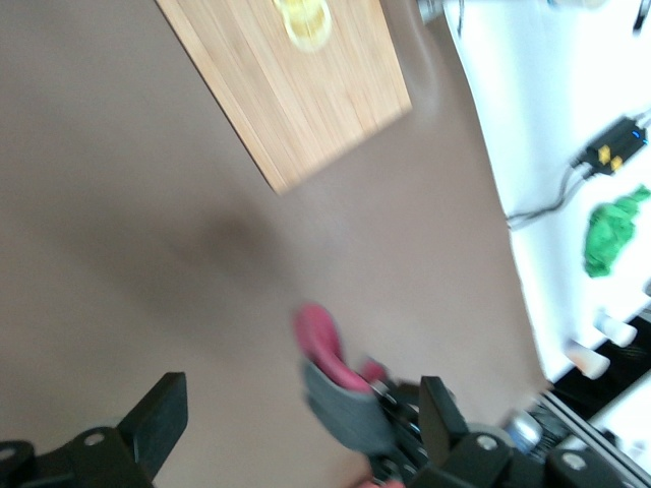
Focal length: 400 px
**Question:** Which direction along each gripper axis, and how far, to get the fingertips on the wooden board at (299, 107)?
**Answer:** Left by 2.9 centimetres, then up by 21.7 centimetres, then forward by 37.7 centimetres

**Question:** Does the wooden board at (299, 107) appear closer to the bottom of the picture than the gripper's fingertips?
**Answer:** No

